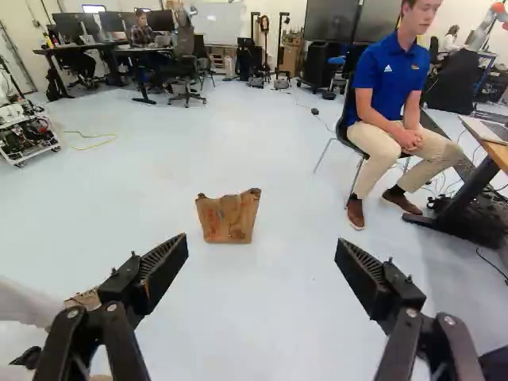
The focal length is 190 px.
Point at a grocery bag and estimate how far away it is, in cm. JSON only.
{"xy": [228, 218], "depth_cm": 103.8}
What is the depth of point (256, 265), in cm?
101.7
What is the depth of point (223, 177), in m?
1.625
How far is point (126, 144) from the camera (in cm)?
201.7
